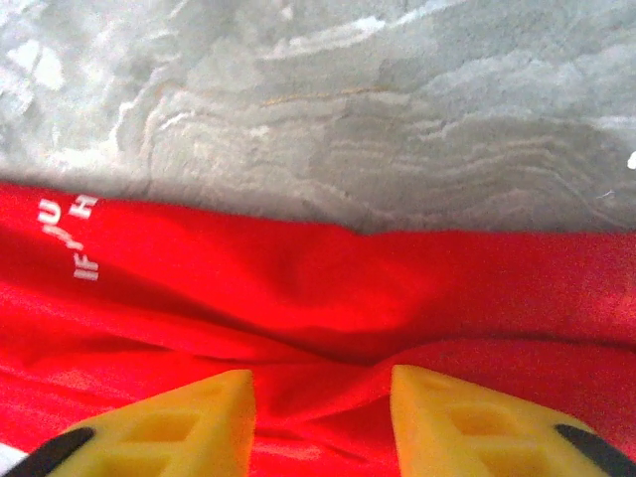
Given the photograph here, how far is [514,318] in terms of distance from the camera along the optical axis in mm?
79

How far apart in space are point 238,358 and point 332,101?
0.070 metres

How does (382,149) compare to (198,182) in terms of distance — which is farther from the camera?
(198,182)

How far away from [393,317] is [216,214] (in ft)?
0.169

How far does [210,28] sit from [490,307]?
81 millimetres

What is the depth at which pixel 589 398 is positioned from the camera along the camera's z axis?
0.076 m

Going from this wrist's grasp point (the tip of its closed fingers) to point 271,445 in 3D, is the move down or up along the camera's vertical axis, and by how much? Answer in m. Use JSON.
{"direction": "down", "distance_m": 0.026}

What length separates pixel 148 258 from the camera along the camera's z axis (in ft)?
0.347

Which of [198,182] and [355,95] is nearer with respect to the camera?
[355,95]

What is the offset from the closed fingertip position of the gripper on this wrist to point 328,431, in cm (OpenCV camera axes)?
(0.1, 1.5, 0.8)

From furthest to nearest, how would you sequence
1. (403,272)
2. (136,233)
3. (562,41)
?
1. (136,233)
2. (403,272)
3. (562,41)

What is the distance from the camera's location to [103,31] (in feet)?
0.287

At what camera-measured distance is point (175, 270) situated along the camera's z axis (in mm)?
104

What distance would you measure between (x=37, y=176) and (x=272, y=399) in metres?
0.103

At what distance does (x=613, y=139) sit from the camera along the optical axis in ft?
0.217

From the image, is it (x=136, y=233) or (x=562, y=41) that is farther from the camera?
(x=136, y=233)

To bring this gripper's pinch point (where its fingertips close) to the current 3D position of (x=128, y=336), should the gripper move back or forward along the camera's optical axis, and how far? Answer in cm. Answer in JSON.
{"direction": "forward", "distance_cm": 2.2}

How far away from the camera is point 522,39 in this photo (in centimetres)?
6.3

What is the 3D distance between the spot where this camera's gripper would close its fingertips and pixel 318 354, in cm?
0.9

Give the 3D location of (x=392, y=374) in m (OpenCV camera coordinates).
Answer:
(0.017, 0.031, 0.090)

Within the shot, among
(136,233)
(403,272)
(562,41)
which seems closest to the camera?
(562,41)

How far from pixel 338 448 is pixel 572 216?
0.083 m

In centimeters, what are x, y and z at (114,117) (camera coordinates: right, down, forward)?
(-5.3, -3.2, 10.0)

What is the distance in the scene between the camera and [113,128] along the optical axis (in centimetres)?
10.2

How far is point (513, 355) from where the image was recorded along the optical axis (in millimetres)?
79

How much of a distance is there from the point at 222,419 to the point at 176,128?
0.068 m

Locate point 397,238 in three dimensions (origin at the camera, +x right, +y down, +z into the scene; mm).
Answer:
(17, 0, 85)
